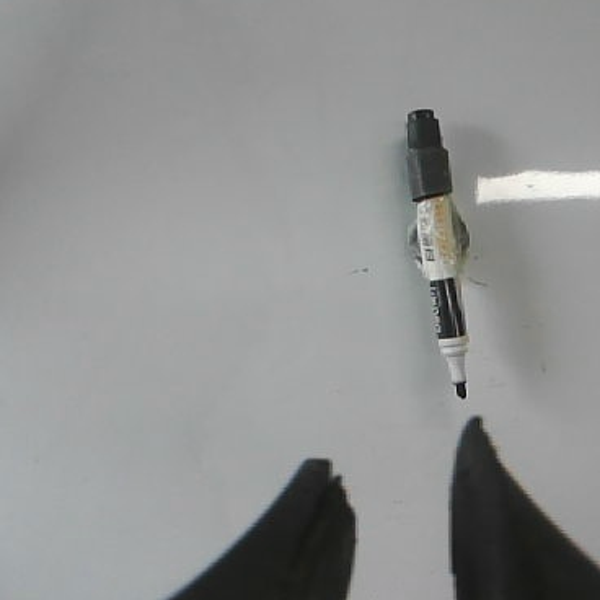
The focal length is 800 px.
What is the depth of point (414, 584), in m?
0.423
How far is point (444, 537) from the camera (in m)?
0.420
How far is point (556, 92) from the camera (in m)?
0.389
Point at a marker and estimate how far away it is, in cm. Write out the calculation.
Position in the image: (442, 238)
Endpoints: (427, 110), (458, 397)
Span in the image = √((458 − 427)² + (397 − 110)²) = 289 px
True span ≈ 13.7 cm
Distance from the camera = focal length × true span ÷ span in the image = 800 × 13.7 ÷ 289 = 37.9 cm
